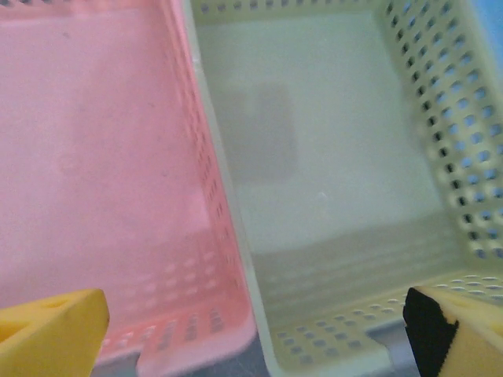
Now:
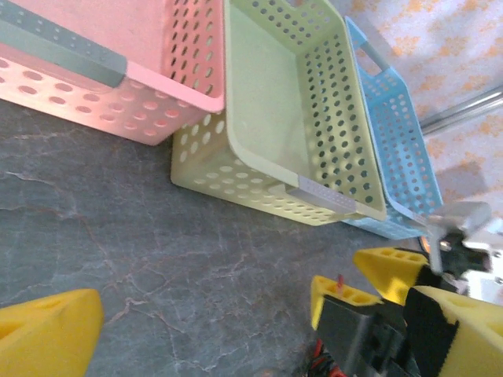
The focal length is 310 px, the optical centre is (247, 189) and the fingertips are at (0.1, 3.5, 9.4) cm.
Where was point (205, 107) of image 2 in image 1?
[230, 350]
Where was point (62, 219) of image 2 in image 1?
out of view
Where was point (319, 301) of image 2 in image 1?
out of view
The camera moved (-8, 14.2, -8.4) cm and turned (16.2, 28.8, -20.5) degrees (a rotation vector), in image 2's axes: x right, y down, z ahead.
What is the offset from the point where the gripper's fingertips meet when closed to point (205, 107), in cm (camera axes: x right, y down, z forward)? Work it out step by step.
In image 1: (230, 350)
Lens distortion: small
Without the rotation = (230, 350) rotated by (-16.2, -28.8, 20.5) degrees = (-91, 491)
Disparity in y = 491 − 107 = 384 px
Pixels from centre = 491 − 189 = 302 px
Depth = (focal length × move down − pixels from centre × move ahead) ÷ disparity = (310 × 14.2 − 302 × (-8.4)) ÷ 384 = (4402 − (-2536.8)) ÷ 384 = 6938.8 ÷ 384 = 18.1 cm
Right of the camera = (x − centre x) × depth ÷ focal length = (205 − 247) × 18.1 ÷ 310 = -2.5 cm
Down from the camera = (y − centre y) × depth ÷ focal length = (107 − 189) × 18.1 ÷ 310 = -4.8 cm
From the fingertips = (right, down, depth) − fingertips = (-2.5, -4.8, 18.1) − (0.1, 3.5, 9.4) = (-2.6, -8.3, 8.7) cm
Is that point where the fingertips would close? no
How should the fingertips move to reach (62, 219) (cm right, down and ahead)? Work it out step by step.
In image 1: out of view, so can't triangulate
Depth ≈ 18.5 cm
Right of the camera ≈ -11.2 cm
Down from the camera ≈ 1.8 cm
From the fingertips = (right, down, depth) − fingertips = (-11.2, 1.8, 18.5) − (0.1, 3.5, 9.4) = (-11.3, -1.7, 9.1) cm
Is that point where the fingertips would close? no
